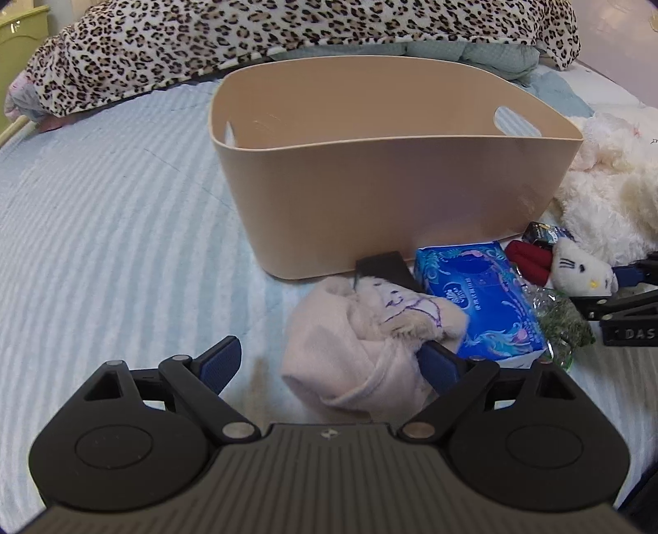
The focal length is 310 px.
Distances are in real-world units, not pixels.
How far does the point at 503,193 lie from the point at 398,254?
8.9 centimetres

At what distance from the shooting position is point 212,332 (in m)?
0.195

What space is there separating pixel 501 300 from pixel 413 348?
0.083 m

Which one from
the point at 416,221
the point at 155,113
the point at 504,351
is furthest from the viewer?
the point at 155,113

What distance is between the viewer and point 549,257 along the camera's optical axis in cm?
20.8

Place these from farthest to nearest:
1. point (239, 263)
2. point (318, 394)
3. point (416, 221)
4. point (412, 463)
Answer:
point (239, 263) → point (416, 221) → point (318, 394) → point (412, 463)

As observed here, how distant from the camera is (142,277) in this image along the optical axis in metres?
0.220

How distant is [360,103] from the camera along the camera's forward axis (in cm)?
30.4

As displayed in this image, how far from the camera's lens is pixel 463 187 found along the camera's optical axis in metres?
0.171

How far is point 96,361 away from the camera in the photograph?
17.3 cm

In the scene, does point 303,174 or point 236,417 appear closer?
point 236,417

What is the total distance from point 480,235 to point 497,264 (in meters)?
0.045

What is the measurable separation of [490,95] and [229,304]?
35.0cm

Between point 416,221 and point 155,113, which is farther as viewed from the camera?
point 155,113

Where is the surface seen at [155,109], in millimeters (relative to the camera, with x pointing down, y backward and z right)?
(-289, -444, -321)

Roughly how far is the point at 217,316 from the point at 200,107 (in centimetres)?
39.9

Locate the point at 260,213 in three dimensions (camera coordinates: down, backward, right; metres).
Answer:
(-0.030, -0.167, -0.039)

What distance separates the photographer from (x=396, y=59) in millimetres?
276

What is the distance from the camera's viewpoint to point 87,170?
327 mm

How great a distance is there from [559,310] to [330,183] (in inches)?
7.10

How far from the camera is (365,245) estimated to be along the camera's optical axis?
19.8 centimetres

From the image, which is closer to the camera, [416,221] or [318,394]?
[318,394]

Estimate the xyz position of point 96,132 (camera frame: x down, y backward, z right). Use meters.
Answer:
(-0.256, -0.415, -0.445)
